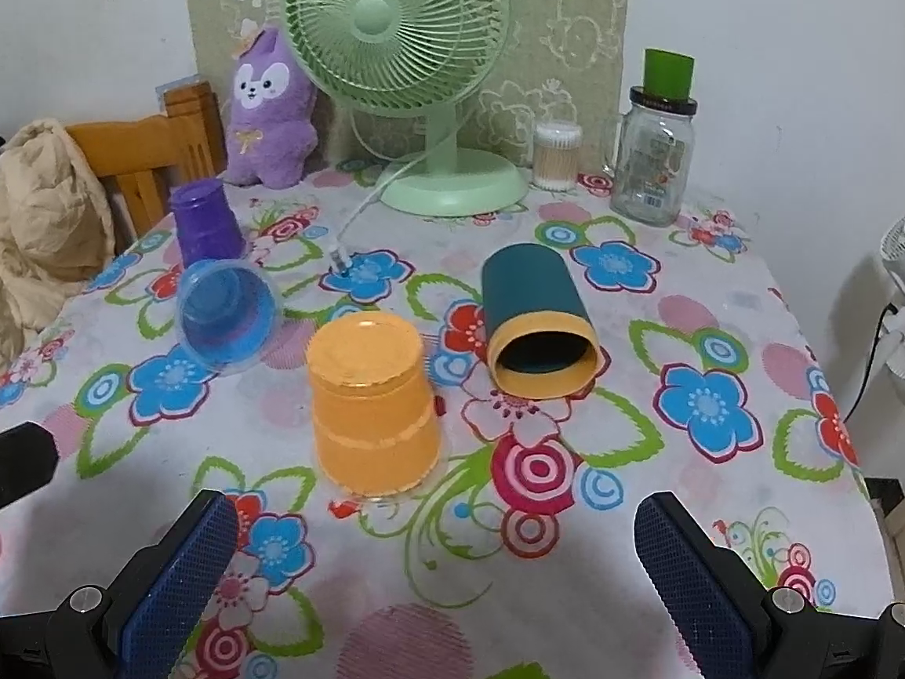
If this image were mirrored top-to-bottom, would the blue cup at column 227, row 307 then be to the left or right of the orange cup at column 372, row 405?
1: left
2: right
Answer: 1
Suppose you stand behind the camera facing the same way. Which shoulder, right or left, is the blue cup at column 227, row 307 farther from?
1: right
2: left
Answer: 1
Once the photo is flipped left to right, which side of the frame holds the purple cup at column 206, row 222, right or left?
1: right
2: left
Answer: 1
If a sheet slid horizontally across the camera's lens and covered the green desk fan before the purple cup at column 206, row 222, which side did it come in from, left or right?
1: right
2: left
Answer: 1
